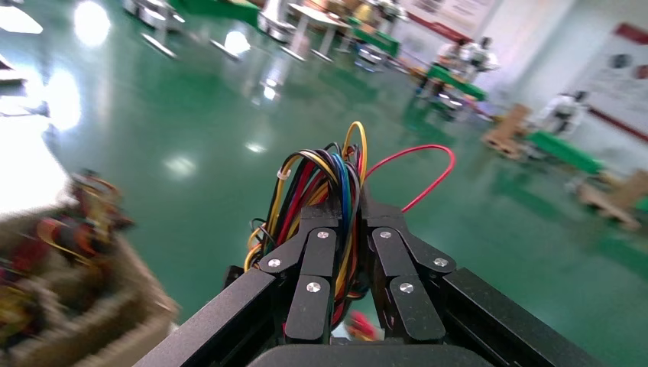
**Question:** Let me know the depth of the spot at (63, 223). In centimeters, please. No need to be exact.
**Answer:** 47cm

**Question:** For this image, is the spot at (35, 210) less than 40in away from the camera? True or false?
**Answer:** True

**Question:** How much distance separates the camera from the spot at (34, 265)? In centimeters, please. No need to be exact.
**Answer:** 47cm

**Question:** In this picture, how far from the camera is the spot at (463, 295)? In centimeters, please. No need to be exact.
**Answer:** 9cm

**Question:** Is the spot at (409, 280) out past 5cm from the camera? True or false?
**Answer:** True

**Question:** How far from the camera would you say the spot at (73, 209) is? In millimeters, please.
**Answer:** 525mm

